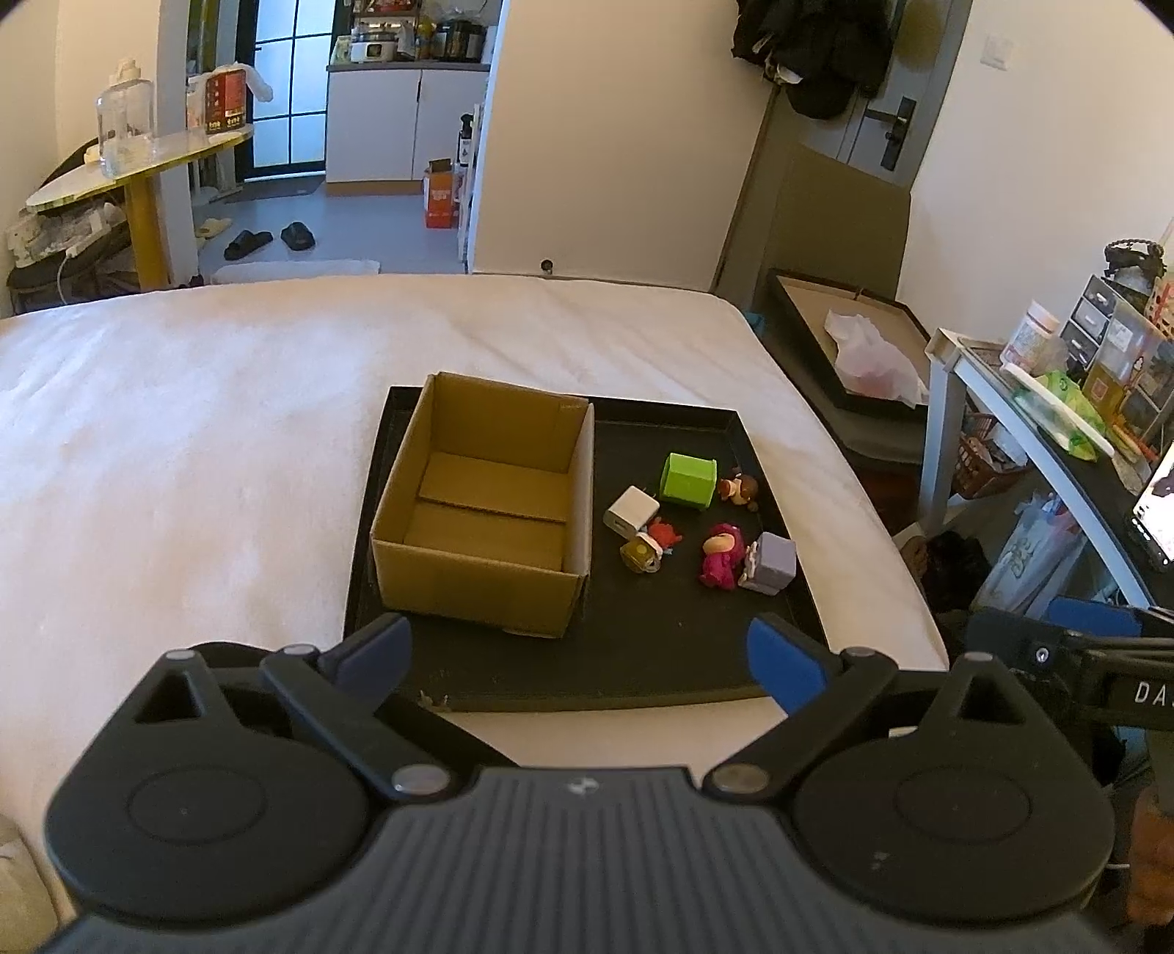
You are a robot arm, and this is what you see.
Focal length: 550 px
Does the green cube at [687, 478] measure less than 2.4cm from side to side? No.
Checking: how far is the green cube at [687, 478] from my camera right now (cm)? 53.1cm.
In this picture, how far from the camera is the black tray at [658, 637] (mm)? 449mm.
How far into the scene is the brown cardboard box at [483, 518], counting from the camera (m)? 0.490m.
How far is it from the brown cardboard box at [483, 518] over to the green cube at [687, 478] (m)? 0.200m.
